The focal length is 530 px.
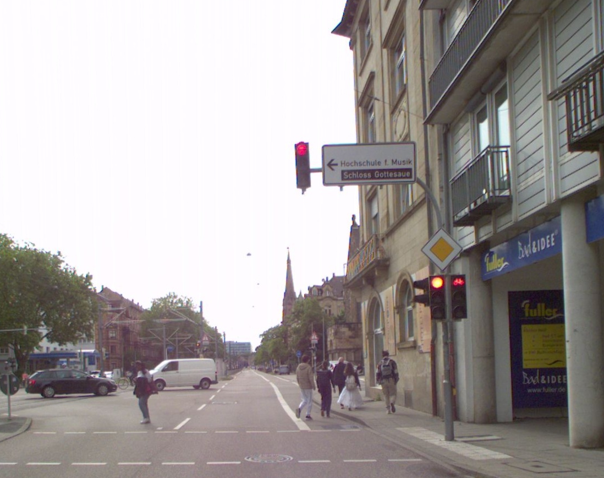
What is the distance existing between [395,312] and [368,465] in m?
10.3

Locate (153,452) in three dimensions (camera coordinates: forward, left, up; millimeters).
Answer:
(8364, 2542, -3537)

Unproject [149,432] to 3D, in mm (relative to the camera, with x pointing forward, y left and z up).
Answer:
(10942, 3399, -4163)

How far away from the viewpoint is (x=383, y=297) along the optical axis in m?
18.8

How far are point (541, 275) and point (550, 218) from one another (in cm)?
213

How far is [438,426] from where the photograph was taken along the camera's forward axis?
11710 mm

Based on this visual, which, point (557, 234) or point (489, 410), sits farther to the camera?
point (489, 410)

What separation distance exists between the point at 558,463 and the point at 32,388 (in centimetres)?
2441

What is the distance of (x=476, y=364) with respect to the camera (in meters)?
12.3

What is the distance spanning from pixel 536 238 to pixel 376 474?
18.9ft

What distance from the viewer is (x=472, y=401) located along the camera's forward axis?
1227cm

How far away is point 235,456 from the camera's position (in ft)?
26.6

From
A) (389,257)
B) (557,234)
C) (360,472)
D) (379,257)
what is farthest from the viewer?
(379,257)

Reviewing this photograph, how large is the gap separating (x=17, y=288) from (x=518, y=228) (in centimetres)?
7397

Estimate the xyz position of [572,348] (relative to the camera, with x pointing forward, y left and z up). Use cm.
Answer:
(887, -425, -176)

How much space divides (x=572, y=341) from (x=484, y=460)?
2545 mm

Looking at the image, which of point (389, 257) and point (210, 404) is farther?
point (210, 404)

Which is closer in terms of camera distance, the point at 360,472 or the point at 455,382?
the point at 360,472

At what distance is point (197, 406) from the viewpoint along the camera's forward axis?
19.2 meters

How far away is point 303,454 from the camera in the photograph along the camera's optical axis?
27.1 ft

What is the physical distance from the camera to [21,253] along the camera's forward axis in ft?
210

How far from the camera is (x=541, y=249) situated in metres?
10.4

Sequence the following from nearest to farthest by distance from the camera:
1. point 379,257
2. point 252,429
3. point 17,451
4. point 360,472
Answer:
point 360,472, point 17,451, point 252,429, point 379,257
